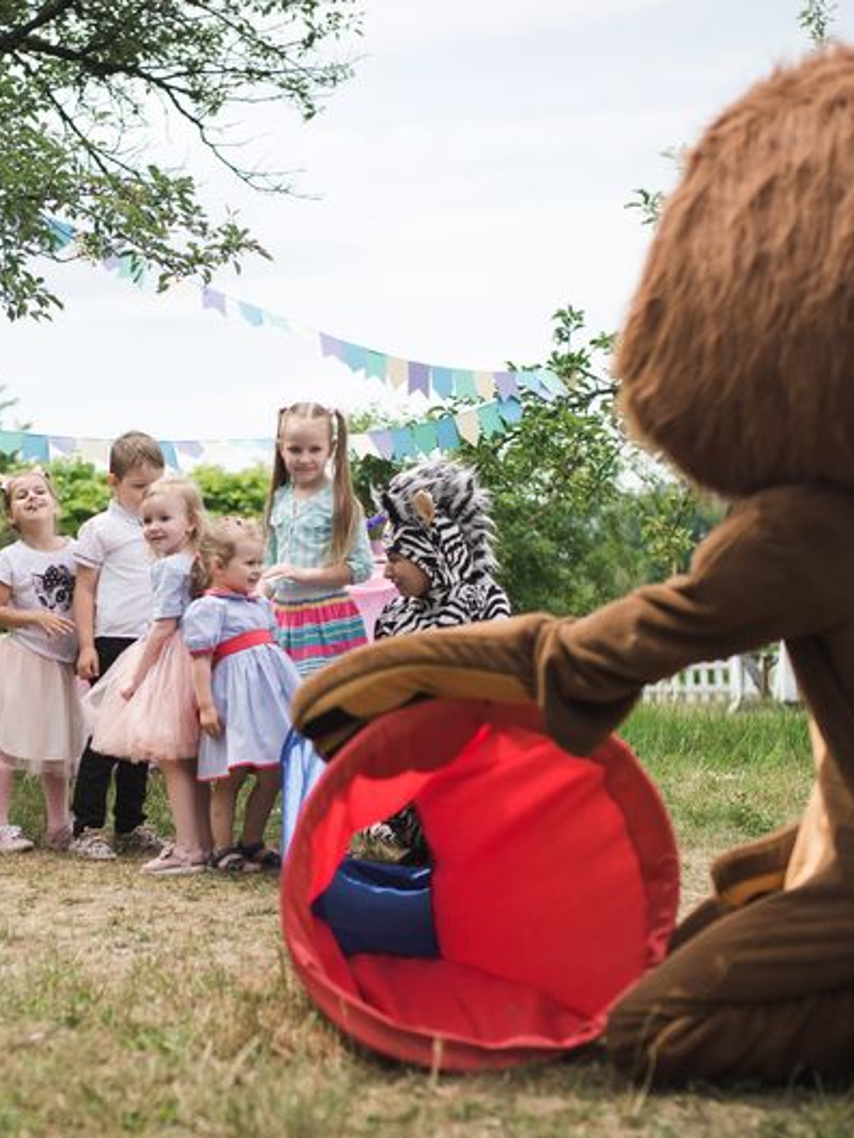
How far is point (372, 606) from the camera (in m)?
7.934
